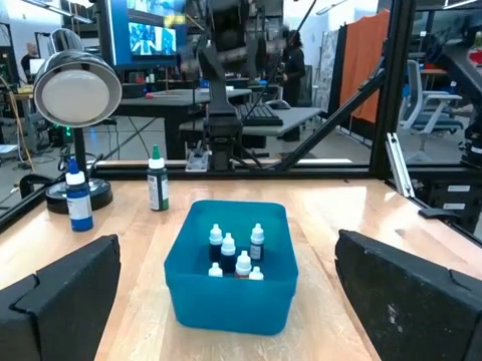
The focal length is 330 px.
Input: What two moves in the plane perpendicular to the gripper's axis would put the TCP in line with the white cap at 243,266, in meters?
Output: right: 0.042m, down: 0.154m
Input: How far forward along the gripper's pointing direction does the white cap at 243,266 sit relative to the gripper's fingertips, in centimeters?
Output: approximately 21.1cm
